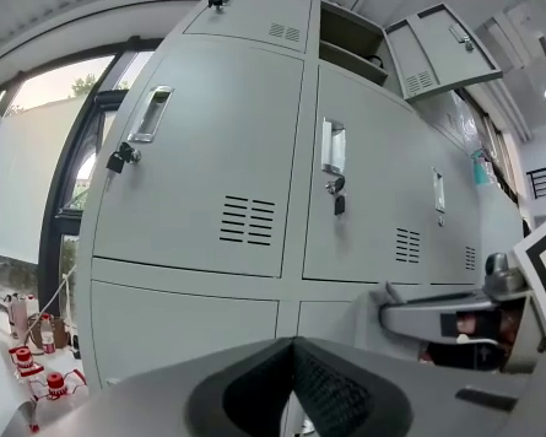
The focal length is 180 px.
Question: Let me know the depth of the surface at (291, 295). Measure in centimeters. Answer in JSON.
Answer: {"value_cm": 23.3}

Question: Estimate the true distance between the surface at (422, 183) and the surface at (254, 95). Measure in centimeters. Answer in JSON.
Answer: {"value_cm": 37.8}

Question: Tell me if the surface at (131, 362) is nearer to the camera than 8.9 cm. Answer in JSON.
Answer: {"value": false}

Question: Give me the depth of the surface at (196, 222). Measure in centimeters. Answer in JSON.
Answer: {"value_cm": 23.3}

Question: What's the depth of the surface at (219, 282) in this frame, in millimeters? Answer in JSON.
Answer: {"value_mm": 220}

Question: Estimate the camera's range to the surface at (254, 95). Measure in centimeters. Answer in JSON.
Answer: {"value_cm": 29.0}

